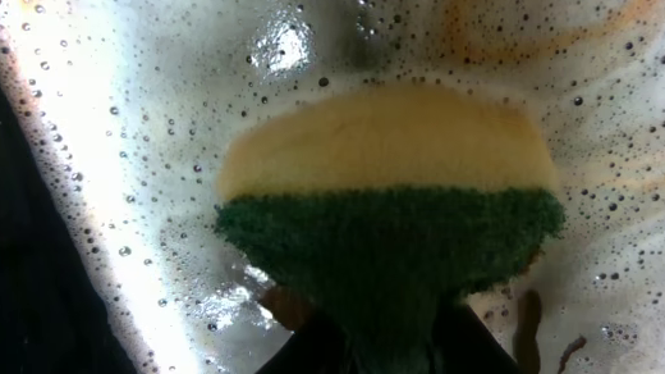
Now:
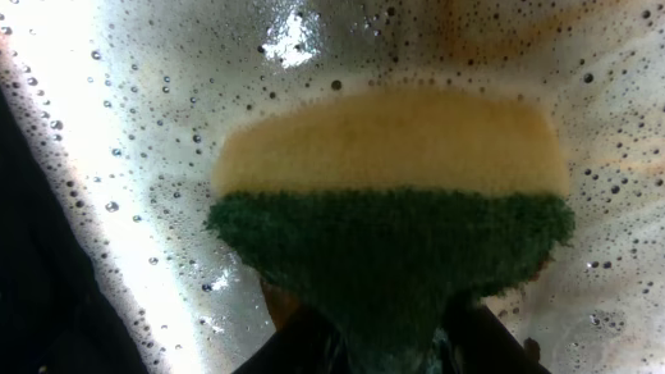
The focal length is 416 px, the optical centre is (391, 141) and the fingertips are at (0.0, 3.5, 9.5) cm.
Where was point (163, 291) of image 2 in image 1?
[171, 332]
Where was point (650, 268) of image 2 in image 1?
[658, 278]
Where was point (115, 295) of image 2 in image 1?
[126, 337]
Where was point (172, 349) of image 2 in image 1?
out of view
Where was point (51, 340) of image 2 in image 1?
out of view
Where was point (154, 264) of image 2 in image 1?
[162, 306]
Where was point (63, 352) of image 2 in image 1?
out of view
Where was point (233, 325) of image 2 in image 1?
[237, 364]
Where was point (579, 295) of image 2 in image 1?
[590, 306]
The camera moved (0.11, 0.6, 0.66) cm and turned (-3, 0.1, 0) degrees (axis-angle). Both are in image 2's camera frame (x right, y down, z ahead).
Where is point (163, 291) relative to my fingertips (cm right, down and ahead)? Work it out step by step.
In image 1: (171, 332)
Lens distortion: small
Corrected for the turn = (171, 332) rotated by (3, -0.1, 0) degrees = (175, 306)
Shift in y = 306 − 291 = 15 px
Pixels from centre = 306 − 141 = 165 px
Depth = (focal length × move down − pixels from centre × move ahead) / shift = (416 × 0.6 − 165 × 0.66) / 15 = (249.6 − 108.9) / 15 = 140.7 / 15 = 9.4 cm
Right of the camera = (x − centre x) × depth / focal length = (163 − 391) × 9.4 / 416 = -5.2 cm
Down from the camera = (y − centre y) × depth / focal length = (291 − 141) × 9.4 / 416 = 3.4 cm
Offset = (right, down, depth) − fingertips = (-5.2, 3.4, 9.4) − (0.0, 3.5, 9.5) = (-5.2, -0.1, -0.1) cm
Would closing now pinch that exact spot? no
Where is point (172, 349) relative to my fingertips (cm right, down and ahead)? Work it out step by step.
In image 1: out of view, so can't triangulate
Depth by eye ≈ 9.2 cm
Right of the camera = (x − centre x) × depth / focal length = (172 − 391) × 9.2 / 416 = -4.8 cm
Down from the camera = (y − centre y) × depth / focal length = (349 − 141) × 9.2 / 416 = 4.6 cm
Offset = (right, down, depth) − fingertips = (-4.8, 4.6, 9.2) − (0.0, 3.5, 9.5) = (-4.8, 1.1, -0.3) cm
Would closing now pinch that exact spot? maybe
